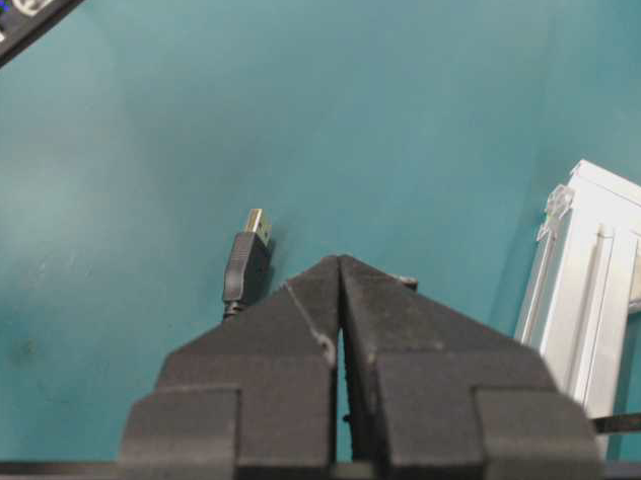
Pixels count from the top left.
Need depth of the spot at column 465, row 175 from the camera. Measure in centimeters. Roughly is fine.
about 30 centimeters

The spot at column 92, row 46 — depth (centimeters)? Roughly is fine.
about 30 centimeters

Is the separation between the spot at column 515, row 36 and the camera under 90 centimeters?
yes

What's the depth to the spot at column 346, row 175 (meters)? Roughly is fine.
about 0.28 meters

